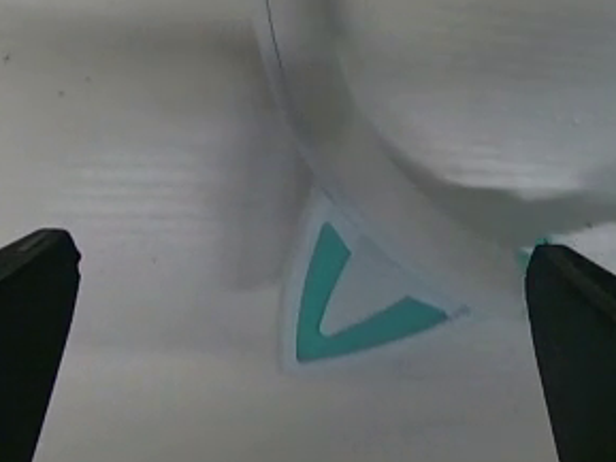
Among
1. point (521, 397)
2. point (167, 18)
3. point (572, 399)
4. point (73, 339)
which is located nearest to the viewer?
point (572, 399)

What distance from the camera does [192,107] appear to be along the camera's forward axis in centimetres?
19.7

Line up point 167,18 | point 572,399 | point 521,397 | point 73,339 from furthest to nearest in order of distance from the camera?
1. point 521,397
2. point 73,339
3. point 167,18
4. point 572,399

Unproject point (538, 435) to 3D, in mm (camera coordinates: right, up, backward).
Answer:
(69, -61, -254)

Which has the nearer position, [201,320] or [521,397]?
[201,320]

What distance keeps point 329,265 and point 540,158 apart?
65 mm

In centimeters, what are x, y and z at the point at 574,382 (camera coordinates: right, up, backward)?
(3.9, -2.2, -12.2)

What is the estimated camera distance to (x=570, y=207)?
0.221 metres

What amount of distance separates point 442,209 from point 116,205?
0.082 metres

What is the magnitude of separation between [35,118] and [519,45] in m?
0.116

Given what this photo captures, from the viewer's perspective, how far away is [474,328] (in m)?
0.235

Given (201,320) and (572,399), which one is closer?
(572,399)

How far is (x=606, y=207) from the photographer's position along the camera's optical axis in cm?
22.2

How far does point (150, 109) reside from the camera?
195 millimetres

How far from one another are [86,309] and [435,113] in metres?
0.101

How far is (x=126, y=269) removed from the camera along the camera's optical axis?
0.213m

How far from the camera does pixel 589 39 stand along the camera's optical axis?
201mm

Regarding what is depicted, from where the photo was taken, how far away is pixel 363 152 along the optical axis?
0.206m

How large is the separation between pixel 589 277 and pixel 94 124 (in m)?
0.121

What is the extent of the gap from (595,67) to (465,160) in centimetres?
4.0

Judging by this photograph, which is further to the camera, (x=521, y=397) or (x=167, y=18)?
(x=521, y=397)

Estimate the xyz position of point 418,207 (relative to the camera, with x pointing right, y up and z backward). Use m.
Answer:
(0.028, 0.006, -0.211)

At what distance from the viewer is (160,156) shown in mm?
201
